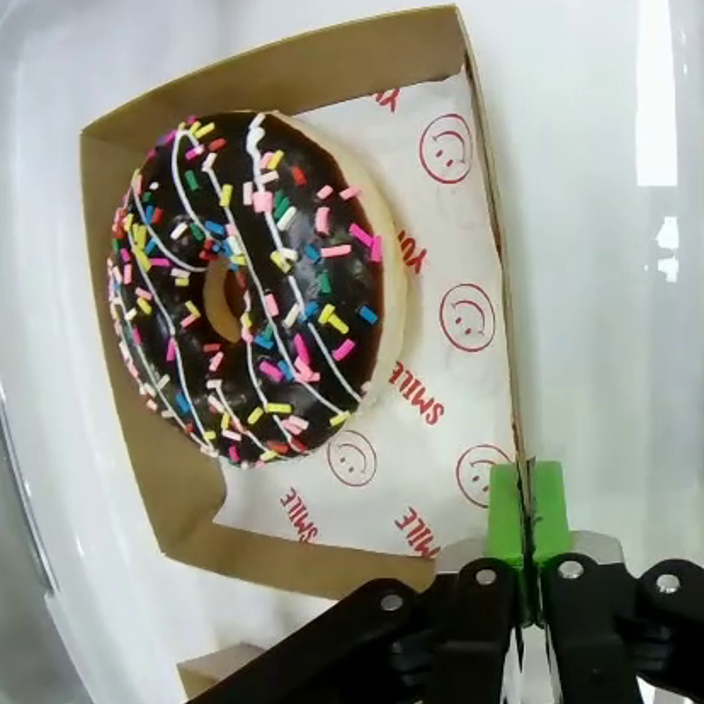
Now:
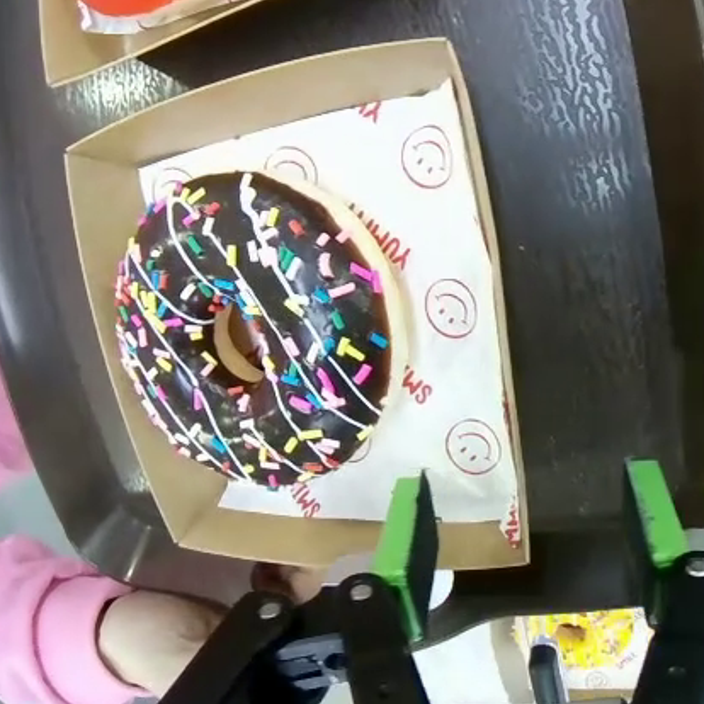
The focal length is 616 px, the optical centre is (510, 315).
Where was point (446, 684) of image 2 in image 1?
out of view
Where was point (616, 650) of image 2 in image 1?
out of view
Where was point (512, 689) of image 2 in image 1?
out of view
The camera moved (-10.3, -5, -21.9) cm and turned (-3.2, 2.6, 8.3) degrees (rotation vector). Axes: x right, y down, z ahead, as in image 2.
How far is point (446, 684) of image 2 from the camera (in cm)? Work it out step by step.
Same point in image 1: out of view, so can't triangulate
Estimated depth ≈ 47.9 cm
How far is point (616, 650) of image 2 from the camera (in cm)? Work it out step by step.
Same point in image 1: out of view, so can't triangulate
Estimated depth ≈ 41.2 cm
